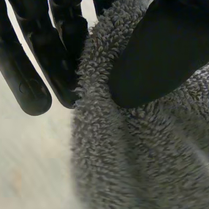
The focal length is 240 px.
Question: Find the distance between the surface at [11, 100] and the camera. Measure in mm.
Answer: 567 mm or so.

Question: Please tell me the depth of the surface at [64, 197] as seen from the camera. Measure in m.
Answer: Estimated at 0.502 m.

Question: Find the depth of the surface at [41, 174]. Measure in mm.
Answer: The surface at [41, 174] sits about 514 mm away.

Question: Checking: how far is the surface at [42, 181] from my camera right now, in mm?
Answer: About 509 mm from the camera.

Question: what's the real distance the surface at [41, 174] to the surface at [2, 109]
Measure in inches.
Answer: Around 7.0 in, point to point.

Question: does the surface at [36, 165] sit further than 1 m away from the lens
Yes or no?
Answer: No

